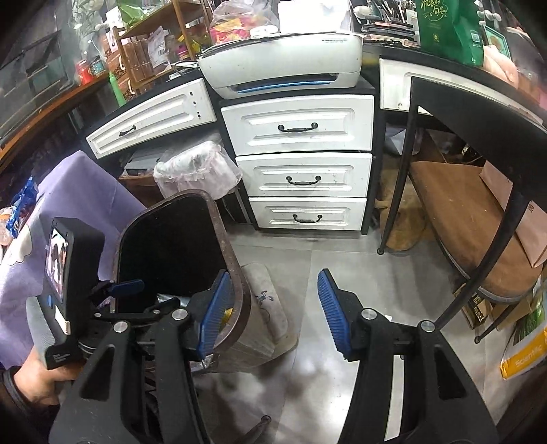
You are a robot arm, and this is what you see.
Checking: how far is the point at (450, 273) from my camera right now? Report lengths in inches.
25in.
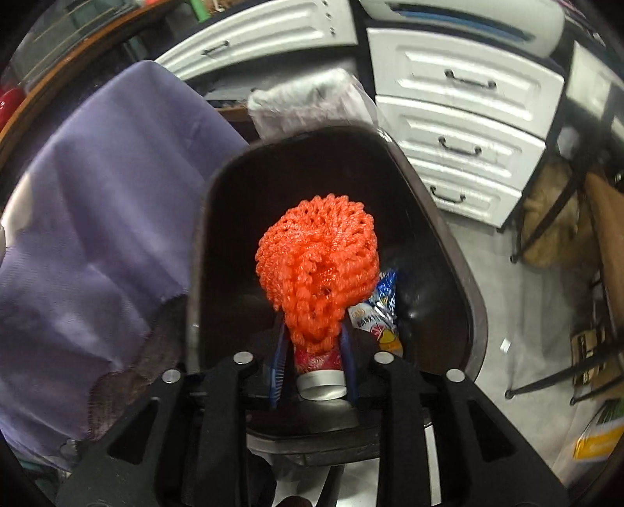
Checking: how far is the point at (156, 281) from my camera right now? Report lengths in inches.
7in.
